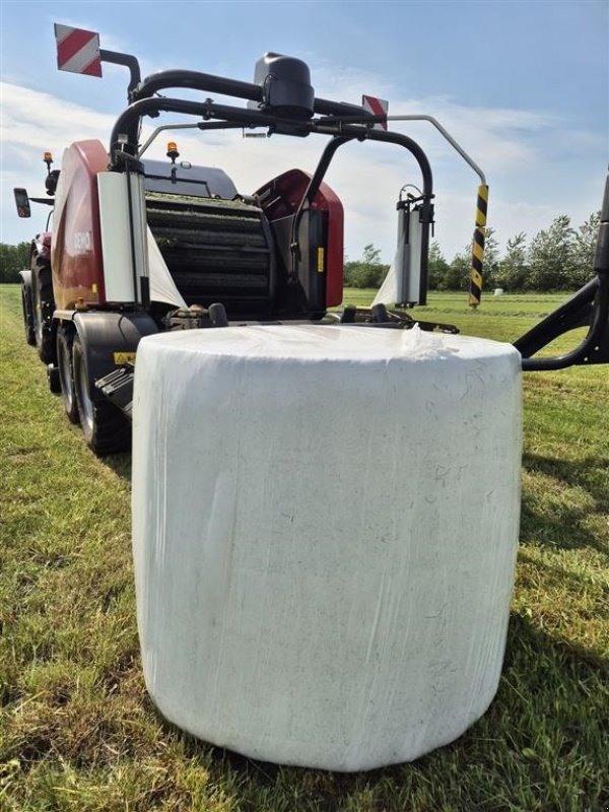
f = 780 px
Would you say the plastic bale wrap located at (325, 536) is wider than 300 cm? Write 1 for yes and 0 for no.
0

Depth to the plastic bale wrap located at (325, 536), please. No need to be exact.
Around 260 cm.

